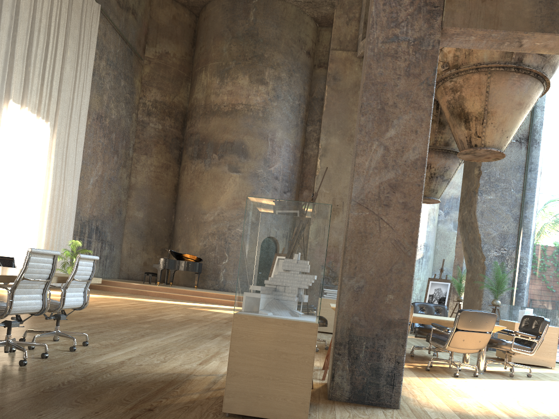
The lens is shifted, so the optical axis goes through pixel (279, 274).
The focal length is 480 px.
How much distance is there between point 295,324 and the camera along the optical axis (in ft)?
10.8

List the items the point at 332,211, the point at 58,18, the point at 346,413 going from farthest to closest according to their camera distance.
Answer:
the point at 58,18 → the point at 332,211 → the point at 346,413

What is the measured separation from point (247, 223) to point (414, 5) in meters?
41.8

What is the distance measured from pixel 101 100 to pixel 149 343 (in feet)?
40.5

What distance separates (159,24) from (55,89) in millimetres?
7759

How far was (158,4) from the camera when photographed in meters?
18.7

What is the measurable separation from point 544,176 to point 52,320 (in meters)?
14.8

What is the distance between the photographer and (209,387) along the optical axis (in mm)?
4145

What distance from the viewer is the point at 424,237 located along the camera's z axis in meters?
18.0

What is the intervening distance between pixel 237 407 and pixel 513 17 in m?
3.94

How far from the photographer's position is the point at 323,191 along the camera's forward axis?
11171mm

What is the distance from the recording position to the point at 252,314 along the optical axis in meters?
31.7

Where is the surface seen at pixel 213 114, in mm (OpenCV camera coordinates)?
(-2522, -6069, 18243)

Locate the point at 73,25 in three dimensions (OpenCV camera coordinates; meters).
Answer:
(-5.72, -6.90, 13.33)

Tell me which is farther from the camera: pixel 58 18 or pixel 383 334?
pixel 58 18

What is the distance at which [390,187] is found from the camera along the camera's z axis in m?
4.17

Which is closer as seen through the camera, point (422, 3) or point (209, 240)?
point (422, 3)

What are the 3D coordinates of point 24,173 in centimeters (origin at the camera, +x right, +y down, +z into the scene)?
(-636, -253, 1198)

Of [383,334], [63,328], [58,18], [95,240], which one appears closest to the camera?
[383,334]

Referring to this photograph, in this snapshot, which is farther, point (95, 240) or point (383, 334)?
point (95, 240)

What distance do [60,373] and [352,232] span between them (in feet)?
9.03

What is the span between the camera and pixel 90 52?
1438 centimetres

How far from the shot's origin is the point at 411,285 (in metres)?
4.13
